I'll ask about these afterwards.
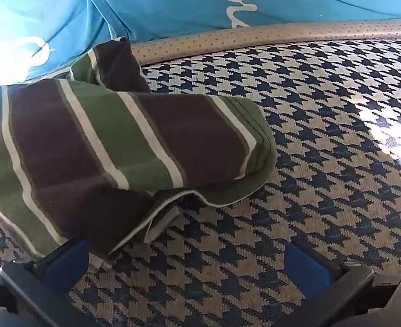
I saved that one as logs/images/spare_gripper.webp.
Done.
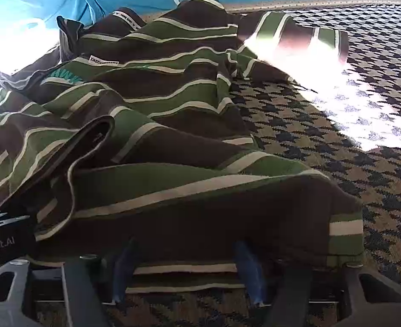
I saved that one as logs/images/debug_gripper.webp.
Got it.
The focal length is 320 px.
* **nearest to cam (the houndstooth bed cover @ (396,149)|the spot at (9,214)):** spot at (9,214)
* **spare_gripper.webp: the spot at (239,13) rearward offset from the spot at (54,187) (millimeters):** 193
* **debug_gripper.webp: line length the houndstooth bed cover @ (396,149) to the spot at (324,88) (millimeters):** 106
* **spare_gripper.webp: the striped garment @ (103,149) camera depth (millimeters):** 166
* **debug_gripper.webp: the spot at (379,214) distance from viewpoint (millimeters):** 171
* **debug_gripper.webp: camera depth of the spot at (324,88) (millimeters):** 291
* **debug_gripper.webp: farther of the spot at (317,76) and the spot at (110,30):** spot at (110,30)
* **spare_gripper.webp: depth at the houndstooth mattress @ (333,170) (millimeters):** 226
